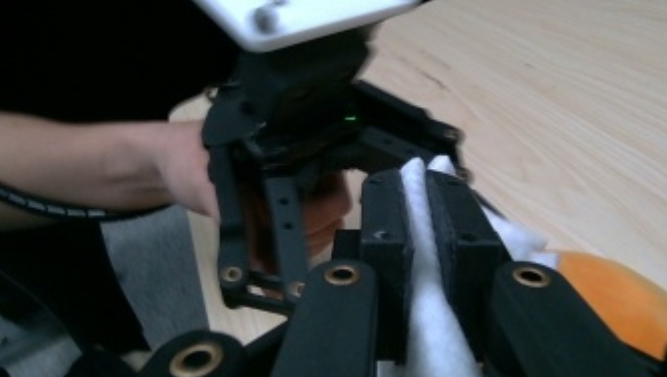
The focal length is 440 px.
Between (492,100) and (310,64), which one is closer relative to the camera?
(310,64)

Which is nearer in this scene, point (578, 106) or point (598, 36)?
point (578, 106)

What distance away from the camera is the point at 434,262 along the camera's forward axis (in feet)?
0.295

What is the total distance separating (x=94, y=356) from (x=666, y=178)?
458 mm

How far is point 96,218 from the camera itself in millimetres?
294

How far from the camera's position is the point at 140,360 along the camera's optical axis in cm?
39.2

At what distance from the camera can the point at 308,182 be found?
0.172 metres

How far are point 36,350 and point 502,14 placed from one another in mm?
1415

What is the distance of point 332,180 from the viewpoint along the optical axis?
0.206 m

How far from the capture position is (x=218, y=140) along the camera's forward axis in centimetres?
16.5

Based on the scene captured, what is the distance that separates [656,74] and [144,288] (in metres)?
1.283

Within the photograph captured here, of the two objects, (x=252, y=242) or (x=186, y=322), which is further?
(x=186, y=322)

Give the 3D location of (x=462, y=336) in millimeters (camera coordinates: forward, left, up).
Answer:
(77, -23, -26)

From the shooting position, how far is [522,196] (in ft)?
0.954

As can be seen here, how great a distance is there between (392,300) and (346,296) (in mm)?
15

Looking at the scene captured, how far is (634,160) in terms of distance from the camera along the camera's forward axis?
0.938 feet

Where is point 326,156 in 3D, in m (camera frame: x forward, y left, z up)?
(0.183, 0.003, 0.014)
